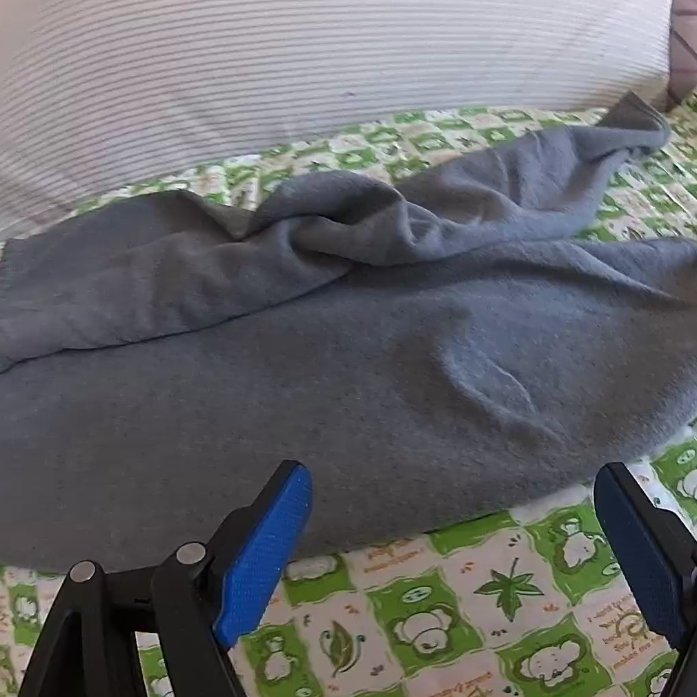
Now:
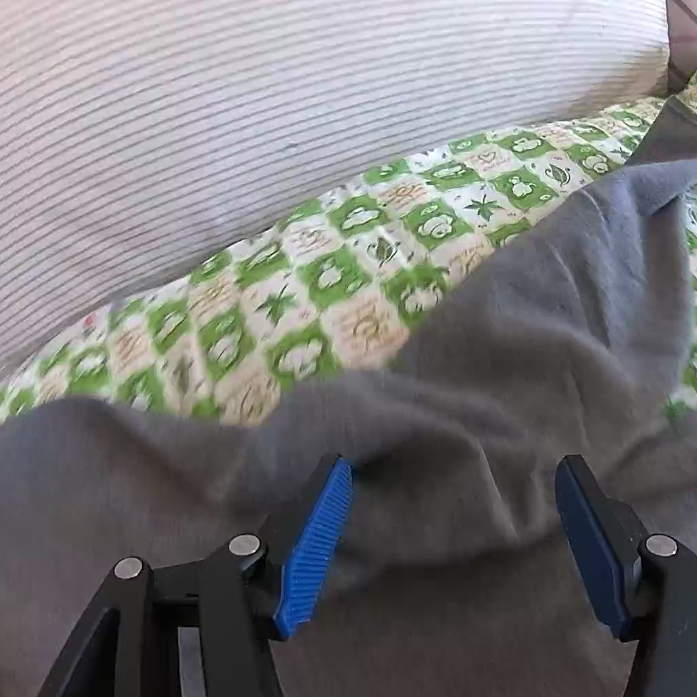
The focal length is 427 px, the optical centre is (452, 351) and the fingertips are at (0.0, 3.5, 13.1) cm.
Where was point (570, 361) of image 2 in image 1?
[485, 201]
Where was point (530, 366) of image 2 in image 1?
[459, 201]
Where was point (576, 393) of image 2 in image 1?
[482, 212]
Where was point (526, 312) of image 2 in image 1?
[467, 180]
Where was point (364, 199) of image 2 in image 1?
[389, 129]
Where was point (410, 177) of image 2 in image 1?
[425, 122]
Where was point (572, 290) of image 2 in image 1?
[503, 176]
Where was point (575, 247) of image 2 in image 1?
[512, 155]
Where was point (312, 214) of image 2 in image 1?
[353, 133]
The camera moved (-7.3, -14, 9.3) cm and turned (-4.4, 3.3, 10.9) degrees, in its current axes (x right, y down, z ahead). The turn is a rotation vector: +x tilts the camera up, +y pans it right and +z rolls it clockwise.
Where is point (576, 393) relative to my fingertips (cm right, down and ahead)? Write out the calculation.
In image 1: (482, 212)
Lens distortion: small
Corrected for the turn = (482, 212) rotated by (4.4, -3.3, -10.9) degrees = (427, 174)
Shift in y = 174 - 393 = -219 px
Pixels from centre = 174 - 351 = -177 px
Depth = (focal length × move down - pixels from centre × move ahead) / shift = (427 × (-14) - (-177) × 9.3) / (-219) = (-5978 - (-1646.1)) / (-219) = -4331.9 / (-219) = 19.8 cm
Right of the camera ≈ 5.9 cm
Down from the camera ≈ 2.0 cm
From the fingertips = (right, down, depth) - fingertips = (5.9, 2.0, 19.8) - (0.0, 3.5, 13.1) = (5.9, -1.5, 6.7) cm
Between the fingers? no
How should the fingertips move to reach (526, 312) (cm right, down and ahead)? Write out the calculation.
In image 1: (467, 180)
Lens distortion: too large to triangulate
Estimated depth ≈ 21.3 cm
Right of the camera = (x - centre x) × depth / focal length = (526 - 452) × 21.3 / 427 = 3.7 cm
Down from the camera = (y - centre y) × depth / focal length = (312 - 351) × 21.3 / 427 = -1.9 cm
From the fingertips = (right, down, depth) - fingertips = (3.7, -1.9, 21.3) - (0.0, 3.5, 13.1) = (3.7, -5.4, 8.2) cm
Between the fingers? no
